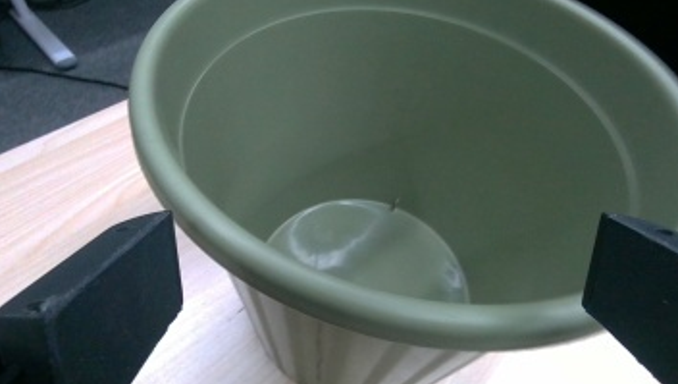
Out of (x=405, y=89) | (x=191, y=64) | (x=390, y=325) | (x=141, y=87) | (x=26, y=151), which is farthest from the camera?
(x=26, y=151)

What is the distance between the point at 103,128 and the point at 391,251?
302 millimetres

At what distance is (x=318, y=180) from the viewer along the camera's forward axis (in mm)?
287

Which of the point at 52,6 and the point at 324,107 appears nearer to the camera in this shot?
the point at 324,107

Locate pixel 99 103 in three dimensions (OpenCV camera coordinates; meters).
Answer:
(-0.797, -0.294, 1.397)

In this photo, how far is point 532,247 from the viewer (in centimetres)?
22.2

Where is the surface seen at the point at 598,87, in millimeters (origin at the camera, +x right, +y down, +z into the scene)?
(127, -51, 202)

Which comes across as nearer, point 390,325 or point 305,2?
point 390,325

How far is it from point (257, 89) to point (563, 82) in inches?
6.36

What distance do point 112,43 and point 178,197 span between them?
5.902 feet

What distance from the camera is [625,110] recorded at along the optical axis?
0.628 feet

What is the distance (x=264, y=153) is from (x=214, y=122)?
0.05 m

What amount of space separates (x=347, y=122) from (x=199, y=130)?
0.10 meters

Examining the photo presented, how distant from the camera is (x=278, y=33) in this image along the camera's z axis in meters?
0.23

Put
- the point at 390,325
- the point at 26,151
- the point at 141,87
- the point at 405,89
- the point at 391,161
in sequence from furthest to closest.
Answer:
the point at 26,151
the point at 391,161
the point at 405,89
the point at 141,87
the point at 390,325

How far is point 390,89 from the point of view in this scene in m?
0.26

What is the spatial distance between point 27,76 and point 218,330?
5.261ft

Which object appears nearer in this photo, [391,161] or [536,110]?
[536,110]

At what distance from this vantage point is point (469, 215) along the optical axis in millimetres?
270

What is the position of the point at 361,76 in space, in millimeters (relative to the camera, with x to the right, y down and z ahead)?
(14, -70, 256)

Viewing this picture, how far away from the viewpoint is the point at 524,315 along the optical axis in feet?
0.37

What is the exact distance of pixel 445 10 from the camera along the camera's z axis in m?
0.24

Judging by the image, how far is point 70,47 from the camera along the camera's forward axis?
156.8cm
